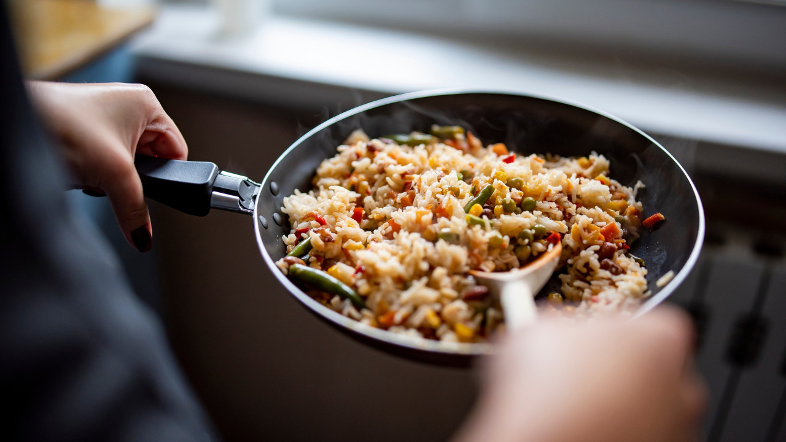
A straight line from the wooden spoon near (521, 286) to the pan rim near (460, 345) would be 53 millimetres long.
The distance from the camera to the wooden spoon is 385 millimetres.
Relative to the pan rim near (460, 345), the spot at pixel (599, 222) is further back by 94 millimetres.
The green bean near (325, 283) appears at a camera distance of 420 millimetres.
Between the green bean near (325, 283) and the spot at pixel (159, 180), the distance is 127 millimetres.
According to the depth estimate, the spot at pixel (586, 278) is 432 millimetres from the camera.
